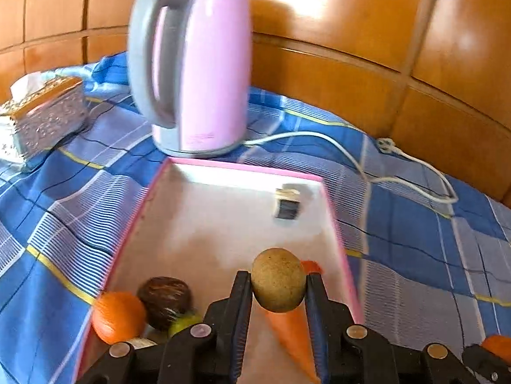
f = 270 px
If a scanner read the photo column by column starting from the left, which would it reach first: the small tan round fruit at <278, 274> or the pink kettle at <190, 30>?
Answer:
The pink kettle
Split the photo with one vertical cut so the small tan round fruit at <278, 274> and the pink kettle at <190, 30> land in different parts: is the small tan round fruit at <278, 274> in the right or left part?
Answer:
Right
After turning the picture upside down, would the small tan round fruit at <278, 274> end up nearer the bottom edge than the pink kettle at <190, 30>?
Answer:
No
